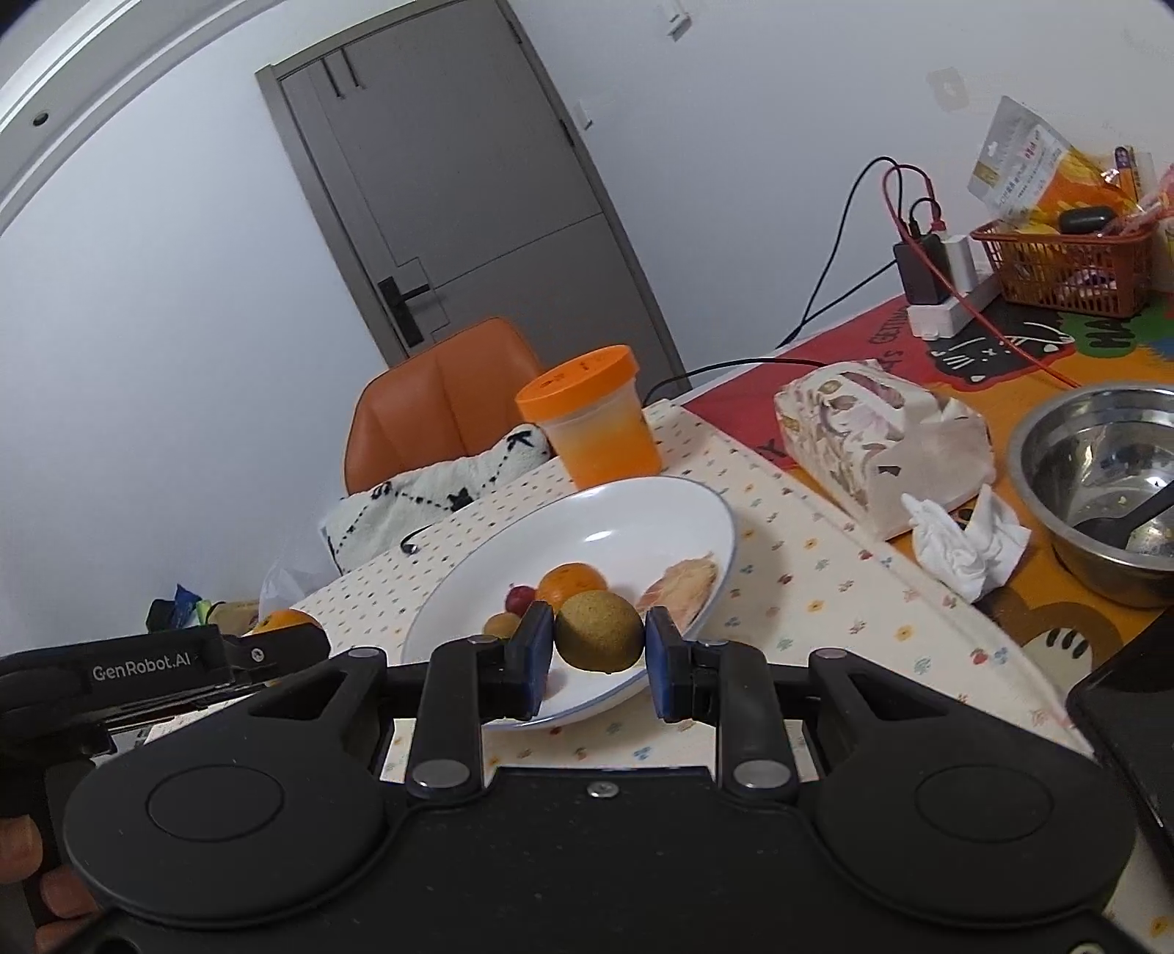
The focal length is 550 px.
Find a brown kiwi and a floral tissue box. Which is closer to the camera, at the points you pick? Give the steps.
Brown kiwi: at (596, 624), depth ~ 12.9 cm
Floral tissue box: at (866, 432), depth ~ 25.5 cm
Depths: 12.9 < 25.5
Closer to the camera: brown kiwi
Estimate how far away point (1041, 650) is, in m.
0.159
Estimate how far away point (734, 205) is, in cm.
105.3
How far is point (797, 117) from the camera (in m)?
0.719
